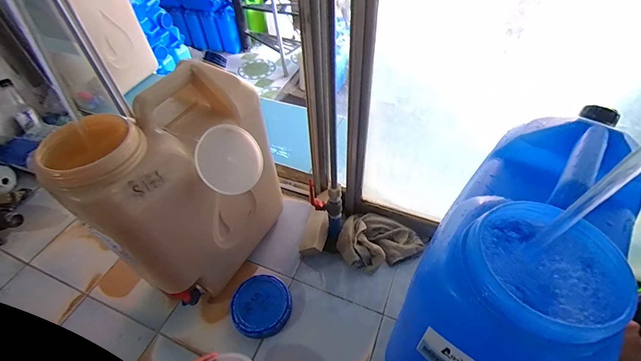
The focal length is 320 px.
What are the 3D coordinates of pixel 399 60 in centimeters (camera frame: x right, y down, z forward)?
(12.7, -19.3, 52.4)

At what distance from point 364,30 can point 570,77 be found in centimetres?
28.7

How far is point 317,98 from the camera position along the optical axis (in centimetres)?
62.9

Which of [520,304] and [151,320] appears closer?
[520,304]

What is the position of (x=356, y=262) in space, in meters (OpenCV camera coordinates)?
(0.078, 0.179, 0.707)

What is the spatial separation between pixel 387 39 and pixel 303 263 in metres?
0.502

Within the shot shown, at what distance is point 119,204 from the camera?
41.2 cm

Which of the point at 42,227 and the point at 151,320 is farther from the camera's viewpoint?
the point at 42,227

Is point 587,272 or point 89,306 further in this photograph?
point 89,306

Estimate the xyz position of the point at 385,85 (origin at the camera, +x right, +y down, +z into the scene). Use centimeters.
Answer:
(11.2, -16.3, 55.8)

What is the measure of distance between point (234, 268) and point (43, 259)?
535 millimetres

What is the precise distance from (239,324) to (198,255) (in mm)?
171

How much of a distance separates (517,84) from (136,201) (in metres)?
0.560

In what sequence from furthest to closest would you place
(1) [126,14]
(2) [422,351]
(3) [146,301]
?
(1) [126,14]
(3) [146,301]
(2) [422,351]

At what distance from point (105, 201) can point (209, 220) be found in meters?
0.179

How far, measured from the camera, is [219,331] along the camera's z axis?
0.661 m

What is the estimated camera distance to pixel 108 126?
49.1 cm

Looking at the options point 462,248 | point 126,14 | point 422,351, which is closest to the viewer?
point 462,248

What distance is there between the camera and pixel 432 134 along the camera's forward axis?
0.574 metres

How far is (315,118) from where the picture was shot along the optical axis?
667 millimetres

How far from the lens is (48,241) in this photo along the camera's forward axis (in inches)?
34.03

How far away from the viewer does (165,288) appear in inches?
21.91

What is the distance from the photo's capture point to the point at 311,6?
509 millimetres
